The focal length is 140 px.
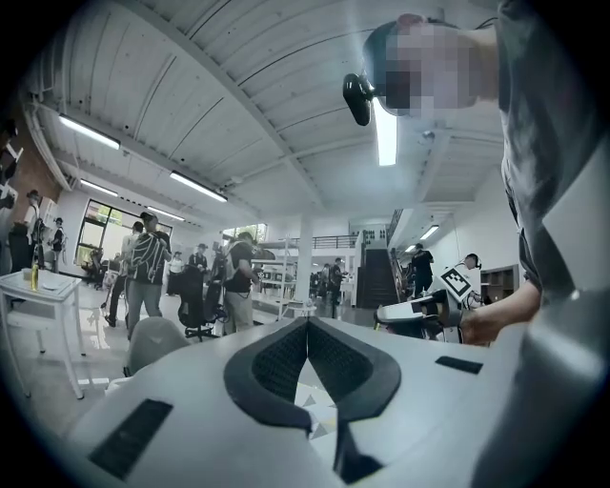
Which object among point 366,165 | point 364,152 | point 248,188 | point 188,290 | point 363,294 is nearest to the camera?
point 188,290

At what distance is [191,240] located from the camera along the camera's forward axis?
4.439 m

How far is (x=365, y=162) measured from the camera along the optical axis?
6.389 feet

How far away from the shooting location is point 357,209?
2907mm

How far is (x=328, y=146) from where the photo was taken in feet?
5.058

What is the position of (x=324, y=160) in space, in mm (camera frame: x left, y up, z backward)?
(-312, 1292, -2018)

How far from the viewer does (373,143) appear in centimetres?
157.9

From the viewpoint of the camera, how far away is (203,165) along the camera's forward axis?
2113mm

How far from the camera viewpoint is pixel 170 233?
3.874 meters

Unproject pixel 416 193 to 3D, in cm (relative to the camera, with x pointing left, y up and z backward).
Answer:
(-228.7, 102.6, -239.5)

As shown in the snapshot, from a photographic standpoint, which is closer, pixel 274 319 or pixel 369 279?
pixel 274 319

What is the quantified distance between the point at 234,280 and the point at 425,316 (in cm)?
174.9

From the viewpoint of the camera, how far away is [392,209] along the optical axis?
102.85 inches

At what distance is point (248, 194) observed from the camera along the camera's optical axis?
10.413 feet

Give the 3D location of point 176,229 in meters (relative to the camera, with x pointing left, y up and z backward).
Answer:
(4.384, 0.524, -3.990)

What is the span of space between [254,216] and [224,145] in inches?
89.87

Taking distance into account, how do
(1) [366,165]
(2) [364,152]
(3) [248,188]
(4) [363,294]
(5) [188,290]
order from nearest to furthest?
(5) [188,290] < (2) [364,152] < (1) [366,165] < (3) [248,188] < (4) [363,294]

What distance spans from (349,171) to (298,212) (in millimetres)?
1614

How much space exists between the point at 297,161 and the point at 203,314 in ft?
8.357

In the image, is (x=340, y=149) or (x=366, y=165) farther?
(x=366, y=165)

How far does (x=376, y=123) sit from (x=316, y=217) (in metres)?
2.463

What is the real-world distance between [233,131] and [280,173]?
107.0 cm

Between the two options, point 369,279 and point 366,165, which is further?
point 369,279
